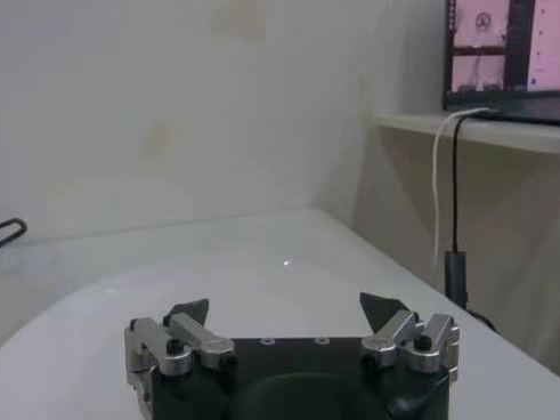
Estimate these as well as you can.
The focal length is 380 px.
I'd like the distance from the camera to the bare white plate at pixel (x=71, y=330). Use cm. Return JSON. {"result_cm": 33.1}
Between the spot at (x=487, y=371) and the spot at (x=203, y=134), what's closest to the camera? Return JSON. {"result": "spot at (x=487, y=371)"}
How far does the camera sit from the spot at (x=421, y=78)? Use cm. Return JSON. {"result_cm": 72.9}
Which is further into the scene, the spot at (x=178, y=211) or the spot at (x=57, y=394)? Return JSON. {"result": "spot at (x=178, y=211)"}
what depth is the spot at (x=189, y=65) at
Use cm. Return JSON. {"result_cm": 59.2}
